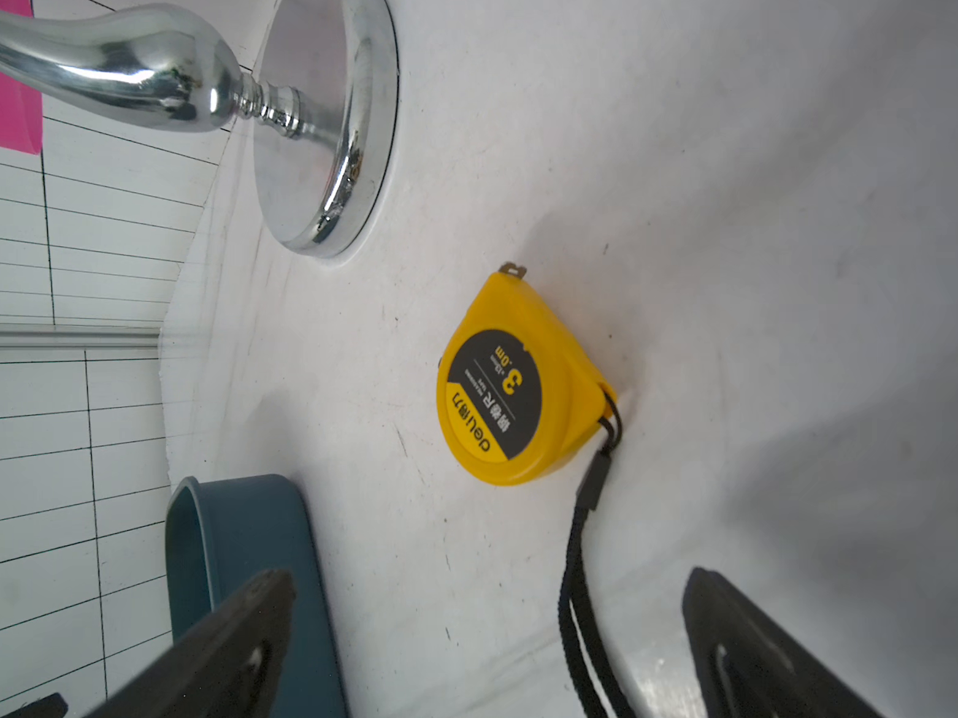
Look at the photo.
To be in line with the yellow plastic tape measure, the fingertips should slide 9 mm to the right.
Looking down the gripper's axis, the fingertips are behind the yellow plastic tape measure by 41 mm.
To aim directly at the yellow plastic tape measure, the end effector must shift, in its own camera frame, up.
